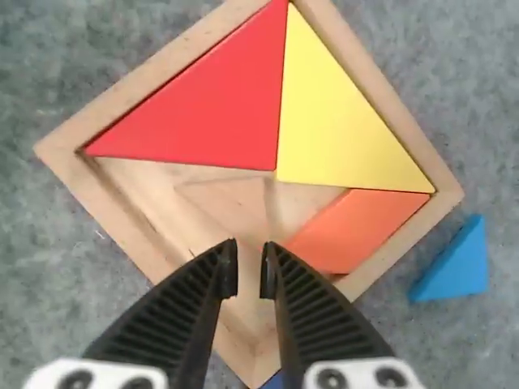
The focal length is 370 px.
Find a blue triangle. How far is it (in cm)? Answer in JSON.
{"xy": [454, 264], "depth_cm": 16.0}
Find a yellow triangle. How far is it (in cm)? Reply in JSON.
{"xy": [332, 129], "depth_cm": 14.4}
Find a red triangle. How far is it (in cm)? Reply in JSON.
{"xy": [203, 105], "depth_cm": 13.6}
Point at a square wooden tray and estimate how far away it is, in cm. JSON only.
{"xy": [72, 154], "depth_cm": 13.1}
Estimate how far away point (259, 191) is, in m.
0.15
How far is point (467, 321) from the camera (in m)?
0.17
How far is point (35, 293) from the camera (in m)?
0.14
